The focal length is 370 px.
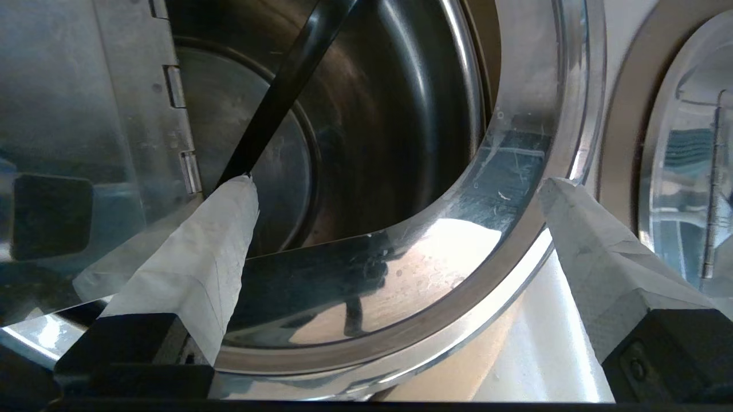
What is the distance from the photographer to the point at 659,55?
21.2cm

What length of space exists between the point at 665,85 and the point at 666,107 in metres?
0.012

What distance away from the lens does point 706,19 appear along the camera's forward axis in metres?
0.226

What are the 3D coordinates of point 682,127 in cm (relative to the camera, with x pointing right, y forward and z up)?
(18.9, 22.0, 5.0)

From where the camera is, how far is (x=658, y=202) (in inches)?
8.36

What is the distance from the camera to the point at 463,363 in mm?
161

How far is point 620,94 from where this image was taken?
200mm

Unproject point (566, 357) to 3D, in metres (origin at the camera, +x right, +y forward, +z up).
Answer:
(0.101, 0.188, -0.074)

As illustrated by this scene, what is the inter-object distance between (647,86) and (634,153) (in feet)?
0.132

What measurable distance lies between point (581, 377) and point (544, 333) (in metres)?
0.039

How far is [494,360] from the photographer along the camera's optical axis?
0.168 m

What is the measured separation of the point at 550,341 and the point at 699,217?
0.453 ft

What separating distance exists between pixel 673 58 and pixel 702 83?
29mm

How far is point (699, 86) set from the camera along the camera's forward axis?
8.84 inches

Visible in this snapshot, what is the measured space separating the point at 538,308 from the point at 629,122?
11.7cm

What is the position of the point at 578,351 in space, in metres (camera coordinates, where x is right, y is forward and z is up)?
(0.110, 0.192, -0.073)

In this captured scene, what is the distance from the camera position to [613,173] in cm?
19.9

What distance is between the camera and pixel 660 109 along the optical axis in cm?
21.2
